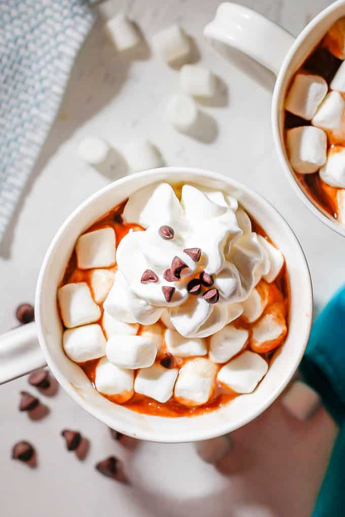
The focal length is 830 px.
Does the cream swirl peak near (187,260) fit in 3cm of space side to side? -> No
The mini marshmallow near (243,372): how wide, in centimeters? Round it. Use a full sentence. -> The width of the mini marshmallow near (243,372) is 1cm.
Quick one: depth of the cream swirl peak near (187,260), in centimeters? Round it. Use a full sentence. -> Measured from the camera, the cream swirl peak near (187,260) is 23cm away.
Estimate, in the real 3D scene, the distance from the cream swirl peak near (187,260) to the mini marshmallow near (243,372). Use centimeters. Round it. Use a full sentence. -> distance from the cream swirl peak near (187,260) to the mini marshmallow near (243,372) is roughly 4cm
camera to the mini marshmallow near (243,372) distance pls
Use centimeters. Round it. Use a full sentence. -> Looking through the camera, the mini marshmallow near (243,372) is about 25cm away.
